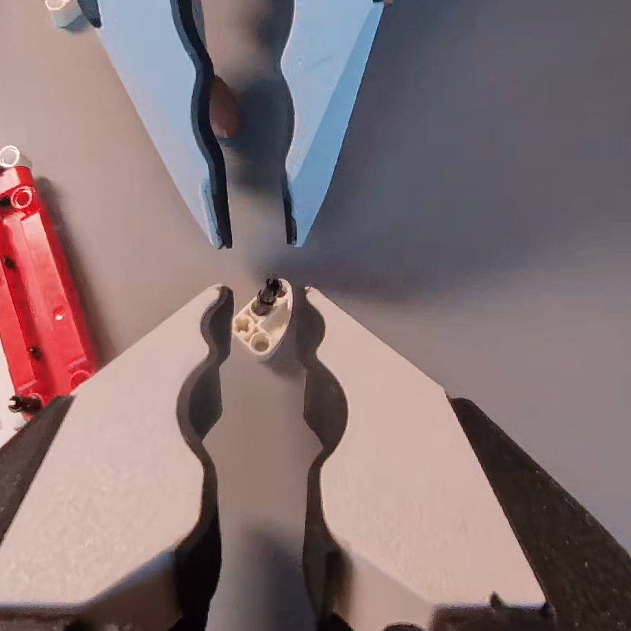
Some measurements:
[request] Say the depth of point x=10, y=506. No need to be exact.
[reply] approximately 0.07 m
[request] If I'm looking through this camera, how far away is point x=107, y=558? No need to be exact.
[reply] approximately 0.06 m
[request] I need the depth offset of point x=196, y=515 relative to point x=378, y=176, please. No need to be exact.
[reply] approximately -0.12 m
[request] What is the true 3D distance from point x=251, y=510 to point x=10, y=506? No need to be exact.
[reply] approximately 0.09 m
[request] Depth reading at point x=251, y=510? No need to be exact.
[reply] approximately 0.16 m
